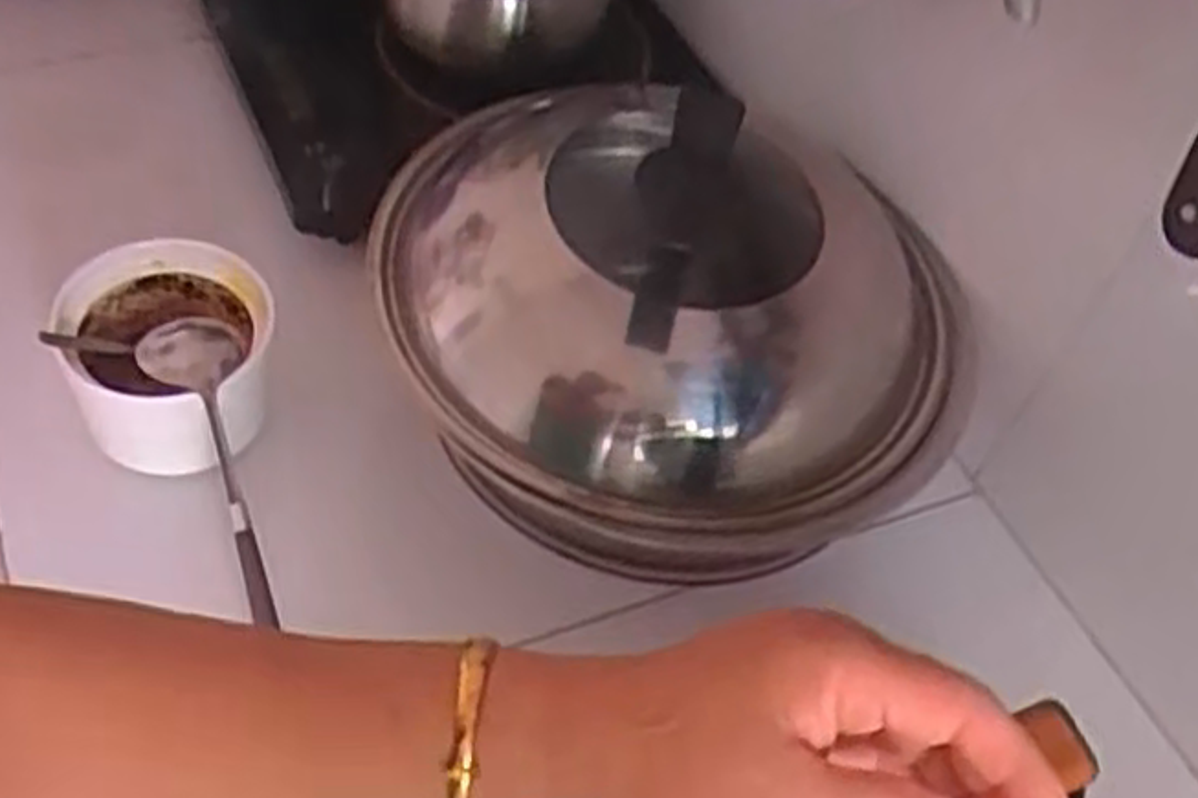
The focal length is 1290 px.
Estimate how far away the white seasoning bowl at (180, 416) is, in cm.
79.8
